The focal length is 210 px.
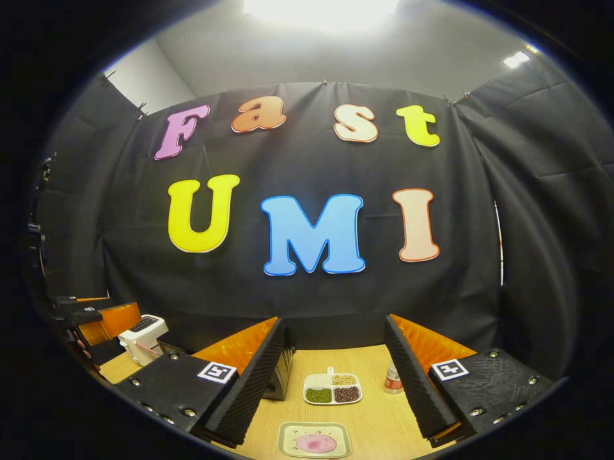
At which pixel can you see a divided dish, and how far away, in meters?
[332, 390], 0.388 meters

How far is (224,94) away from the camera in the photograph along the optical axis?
0.76 meters

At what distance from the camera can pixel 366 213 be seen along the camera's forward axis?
0.69 m

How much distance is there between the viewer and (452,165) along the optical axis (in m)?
0.71

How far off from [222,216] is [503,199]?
1.17 metres

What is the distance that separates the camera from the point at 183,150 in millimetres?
717

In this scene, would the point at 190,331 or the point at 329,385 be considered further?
the point at 190,331

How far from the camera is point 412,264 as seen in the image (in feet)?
2.20

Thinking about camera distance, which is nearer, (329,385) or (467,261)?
(329,385)

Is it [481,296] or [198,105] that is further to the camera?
[198,105]

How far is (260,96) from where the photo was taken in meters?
0.77

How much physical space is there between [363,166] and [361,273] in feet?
1.47

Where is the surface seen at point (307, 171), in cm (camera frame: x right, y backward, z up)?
(0.0, -71.2, 23.8)

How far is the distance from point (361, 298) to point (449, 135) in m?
0.96

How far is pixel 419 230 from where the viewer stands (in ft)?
2.24

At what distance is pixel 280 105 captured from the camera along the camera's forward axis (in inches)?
29.67

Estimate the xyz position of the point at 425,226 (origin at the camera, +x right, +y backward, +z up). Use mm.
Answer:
(446, -683, 17)

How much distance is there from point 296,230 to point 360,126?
56.1cm
